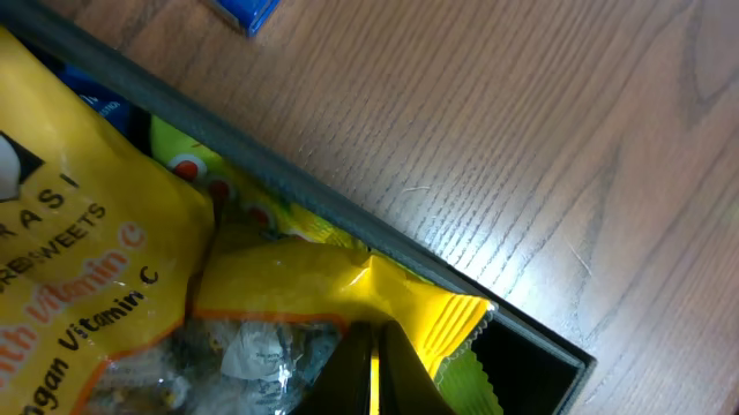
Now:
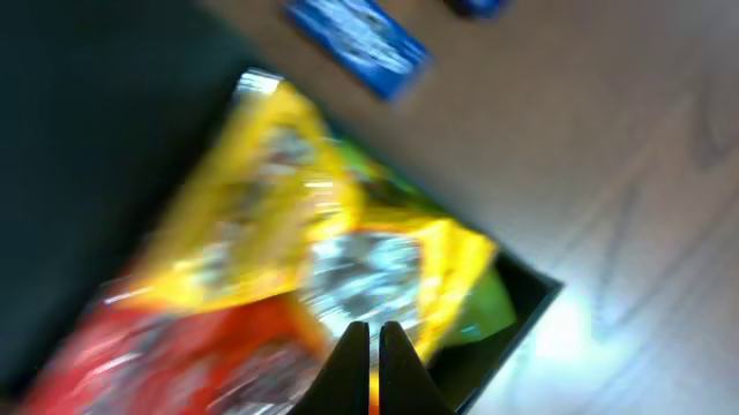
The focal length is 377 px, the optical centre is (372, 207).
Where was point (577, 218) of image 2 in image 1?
[547, 205]
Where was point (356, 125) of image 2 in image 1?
[193, 72]
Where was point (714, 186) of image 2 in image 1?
[694, 149]
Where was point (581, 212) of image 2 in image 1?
[551, 196]
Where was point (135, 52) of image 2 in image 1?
out of view
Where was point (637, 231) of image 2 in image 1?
[615, 214]
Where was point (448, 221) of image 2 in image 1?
[380, 271]
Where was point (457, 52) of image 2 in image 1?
out of view
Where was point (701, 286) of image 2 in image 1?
[675, 273]
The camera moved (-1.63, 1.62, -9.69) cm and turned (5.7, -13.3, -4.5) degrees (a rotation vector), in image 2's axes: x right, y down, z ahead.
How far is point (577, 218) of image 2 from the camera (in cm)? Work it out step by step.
Same point in image 1: (547, 205)
Lens distortion: small
With the camera's turn undone = (547, 205) rotated by (-5.7, 13.3, 4.5) degrees = (668, 265)
Parallax in x = 668 - 577 = 91 px
Pixels from centre = 668 - 372 = 296 px
Depth = (focal length * move right - pixels from centre * move ahead) / parallax = (377 * (-1.63) - 296 * (-9.69)) / 91 = (-614.51 - (-2868.24)) / 91 = 2253.73 / 91 = 24.8 cm
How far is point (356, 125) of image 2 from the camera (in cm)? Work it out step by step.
Same point in image 1: (193, 72)
Lens distortion: small
With the camera's turn undone = (193, 72) rotated by (-5.7, 13.3, 4.5) degrees = (303, 112)
Parallax in x = 303 - 356 = -53 px
Pixels from centre = 303 - 372 = -69 px
Depth = (focal length * move right - pixels from centre * move ahead) / parallax = (377 * (-1.63) - (-69) * (-9.69)) / (-53) = (-614.51 - 668.61) / (-53) = -1283.12 / (-53) = 24.2 cm
